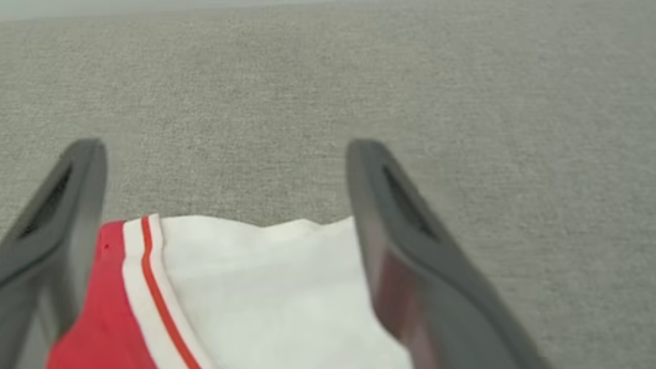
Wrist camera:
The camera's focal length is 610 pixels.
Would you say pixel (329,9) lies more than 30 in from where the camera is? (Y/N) N
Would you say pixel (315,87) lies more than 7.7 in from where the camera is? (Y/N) Y
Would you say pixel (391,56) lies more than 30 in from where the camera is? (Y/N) N
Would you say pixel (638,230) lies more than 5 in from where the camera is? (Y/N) Y
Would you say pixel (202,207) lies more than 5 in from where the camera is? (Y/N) Y
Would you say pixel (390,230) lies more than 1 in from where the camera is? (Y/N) Y
